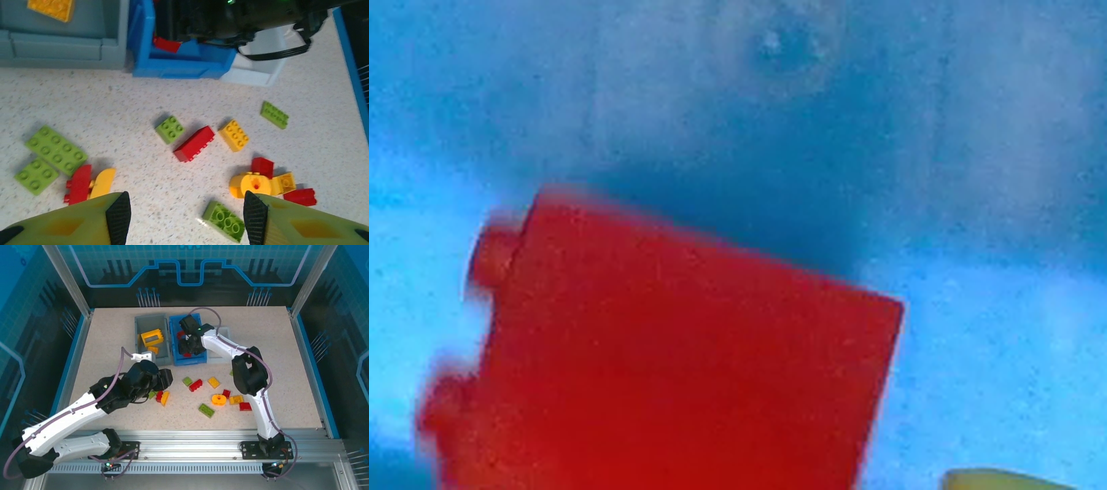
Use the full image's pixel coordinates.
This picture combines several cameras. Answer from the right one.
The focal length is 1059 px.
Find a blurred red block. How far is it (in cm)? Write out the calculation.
Location: (669, 402)
Opposite edges: (482, 342), (860, 468)
Apparent size = sqrt((860 - 482)^2 + (468 - 342)^2) = 398 px
Real size ≈ 4.0 cm
Depth = focal length * real size / apparent size = 1059 * 4.0 / 398 = 10.6 cm
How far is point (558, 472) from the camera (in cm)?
10.8
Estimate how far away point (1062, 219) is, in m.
0.127
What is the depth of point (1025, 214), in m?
0.128
